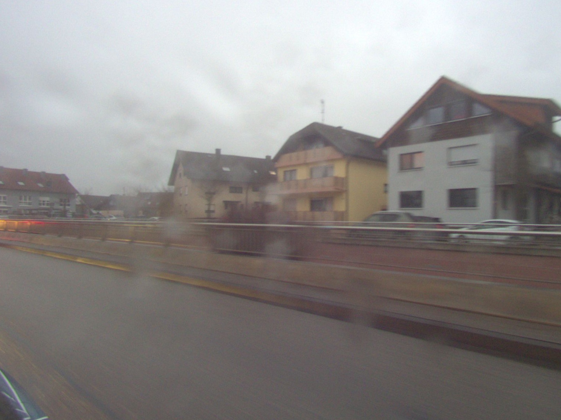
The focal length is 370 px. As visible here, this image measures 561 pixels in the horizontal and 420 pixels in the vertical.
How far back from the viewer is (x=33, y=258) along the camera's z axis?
12.7 m

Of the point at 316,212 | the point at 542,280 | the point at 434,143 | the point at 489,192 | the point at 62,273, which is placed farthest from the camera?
the point at 316,212

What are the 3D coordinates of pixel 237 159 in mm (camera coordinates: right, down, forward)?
(-6989, -8160, 61029)

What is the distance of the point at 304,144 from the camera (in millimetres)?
35630

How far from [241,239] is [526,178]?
1113 centimetres

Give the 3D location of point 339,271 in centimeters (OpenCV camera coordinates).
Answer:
(261, 264, 1601)

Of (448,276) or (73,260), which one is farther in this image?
(448,276)

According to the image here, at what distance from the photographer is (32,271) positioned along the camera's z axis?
391 inches

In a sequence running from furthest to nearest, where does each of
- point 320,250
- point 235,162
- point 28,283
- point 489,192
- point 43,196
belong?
1. point 43,196
2. point 235,162
3. point 489,192
4. point 28,283
5. point 320,250

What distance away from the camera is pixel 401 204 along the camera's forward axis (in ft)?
86.7

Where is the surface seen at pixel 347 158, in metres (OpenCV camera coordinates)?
(5.66, -4.26, 30.50)

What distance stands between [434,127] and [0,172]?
85.9m

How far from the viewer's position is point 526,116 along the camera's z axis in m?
19.6

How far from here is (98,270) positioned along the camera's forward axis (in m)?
9.71

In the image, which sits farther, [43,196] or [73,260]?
[43,196]

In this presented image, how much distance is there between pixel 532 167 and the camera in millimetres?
12891

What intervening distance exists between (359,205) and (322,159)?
16.5ft

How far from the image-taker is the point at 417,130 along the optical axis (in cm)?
2523

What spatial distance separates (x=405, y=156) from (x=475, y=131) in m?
5.22

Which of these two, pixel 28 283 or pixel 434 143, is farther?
pixel 434 143

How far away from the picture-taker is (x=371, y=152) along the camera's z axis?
3370cm

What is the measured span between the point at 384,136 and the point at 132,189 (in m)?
23.6

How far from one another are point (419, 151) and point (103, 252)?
2098 centimetres
